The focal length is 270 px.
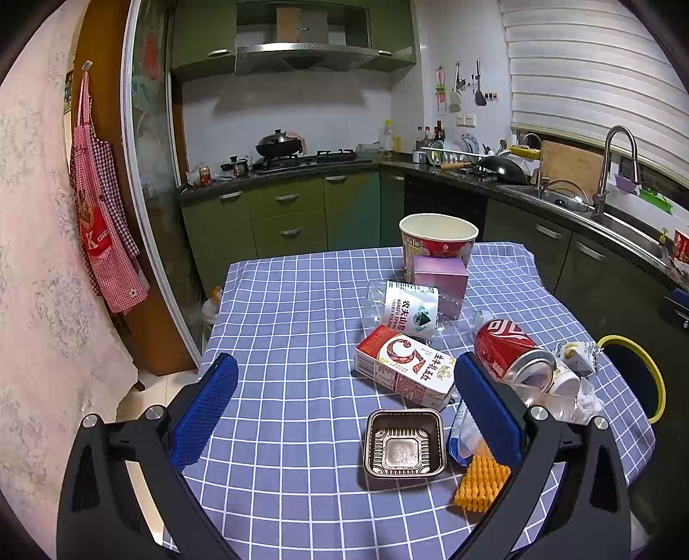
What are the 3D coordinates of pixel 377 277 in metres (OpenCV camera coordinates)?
(0.064, -0.012, 0.478)

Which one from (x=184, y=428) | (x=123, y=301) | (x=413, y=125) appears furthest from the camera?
(x=413, y=125)

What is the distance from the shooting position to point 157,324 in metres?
0.941

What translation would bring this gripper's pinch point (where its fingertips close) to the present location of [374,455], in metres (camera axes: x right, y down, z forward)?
(0.029, 0.121, 0.071)

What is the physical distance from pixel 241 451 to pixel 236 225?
56.32 inches

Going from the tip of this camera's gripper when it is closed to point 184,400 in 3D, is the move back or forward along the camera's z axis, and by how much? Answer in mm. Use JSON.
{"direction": "back", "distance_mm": 59}

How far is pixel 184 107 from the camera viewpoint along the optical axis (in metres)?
1.340

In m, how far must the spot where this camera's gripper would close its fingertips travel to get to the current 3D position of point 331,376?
0.177

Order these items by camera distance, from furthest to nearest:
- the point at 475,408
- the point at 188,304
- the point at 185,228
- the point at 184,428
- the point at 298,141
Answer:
the point at 298,141, the point at 185,228, the point at 188,304, the point at 475,408, the point at 184,428

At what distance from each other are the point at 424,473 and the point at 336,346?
0.198m

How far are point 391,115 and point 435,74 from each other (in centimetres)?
58.5

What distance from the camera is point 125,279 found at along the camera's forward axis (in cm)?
75.9

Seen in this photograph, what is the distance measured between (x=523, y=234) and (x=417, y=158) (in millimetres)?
999

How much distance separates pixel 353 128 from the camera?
1902 mm

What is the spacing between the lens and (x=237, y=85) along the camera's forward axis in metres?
1.411

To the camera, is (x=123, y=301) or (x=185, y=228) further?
(x=185, y=228)

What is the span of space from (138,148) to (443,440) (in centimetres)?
122.3

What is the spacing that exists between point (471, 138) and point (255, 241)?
5.118 feet

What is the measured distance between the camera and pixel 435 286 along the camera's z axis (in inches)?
13.59

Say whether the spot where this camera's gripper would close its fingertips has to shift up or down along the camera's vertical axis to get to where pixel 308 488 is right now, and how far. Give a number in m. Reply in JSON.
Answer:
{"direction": "down", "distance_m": 0.143}

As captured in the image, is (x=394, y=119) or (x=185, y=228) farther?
(x=394, y=119)

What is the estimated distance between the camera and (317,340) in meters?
0.345

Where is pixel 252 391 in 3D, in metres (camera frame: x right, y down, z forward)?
(-0.104, 0.124, 0.273)

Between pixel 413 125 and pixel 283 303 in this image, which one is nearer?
pixel 283 303

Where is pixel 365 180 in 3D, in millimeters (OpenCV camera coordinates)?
(148, -668, 1610)

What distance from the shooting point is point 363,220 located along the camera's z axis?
1.740 metres

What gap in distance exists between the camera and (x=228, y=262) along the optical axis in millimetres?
1513
